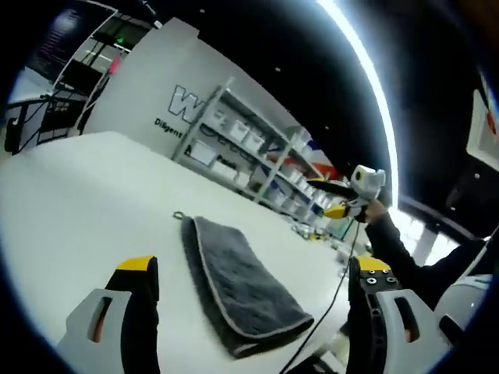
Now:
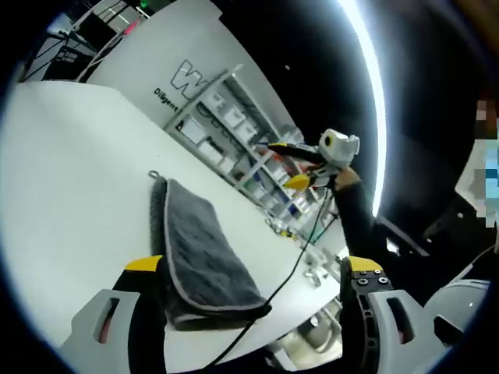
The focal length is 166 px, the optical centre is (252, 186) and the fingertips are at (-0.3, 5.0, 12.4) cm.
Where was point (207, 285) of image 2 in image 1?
[256, 315]
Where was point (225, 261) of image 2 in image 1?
[267, 287]
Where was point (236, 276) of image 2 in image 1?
[279, 300]
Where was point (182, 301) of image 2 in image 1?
[236, 335]
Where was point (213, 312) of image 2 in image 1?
[266, 338]
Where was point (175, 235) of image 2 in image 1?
[216, 276]
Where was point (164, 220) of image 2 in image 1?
[202, 264]
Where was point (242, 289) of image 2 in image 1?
[286, 310]
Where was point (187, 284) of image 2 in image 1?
[239, 320]
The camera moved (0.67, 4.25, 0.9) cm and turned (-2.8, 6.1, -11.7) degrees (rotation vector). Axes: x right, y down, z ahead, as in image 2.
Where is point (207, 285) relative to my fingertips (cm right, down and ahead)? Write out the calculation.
Same point in image 1: (256, 315)
Lens distortion: too large to triangulate
Depth ≈ 17.0 cm
Right of the camera ≈ -5.5 cm
Down from the camera ≈ 12.0 cm
Offset = (right, down, depth) − fingertips = (-5.5, 12.0, 17.0) − (-0.3, 5.0, 12.4) = (-5.2, 7.0, 4.6) cm
Is that point where the fingertips would close? no
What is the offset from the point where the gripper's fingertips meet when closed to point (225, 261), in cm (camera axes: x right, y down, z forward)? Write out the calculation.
Same point in image 1: (267, 287)
Lens distortion: too large to triangulate
Depth ≈ 26.4 cm
Right of the camera ≈ -4.7 cm
Down from the camera ≈ 13.0 cm
Offset = (right, down, depth) − fingertips = (-4.7, 13.0, 26.4) − (-0.3, 5.0, 12.4) = (-4.4, 8.0, 14.0) cm
Is that point where the fingertips would close? no
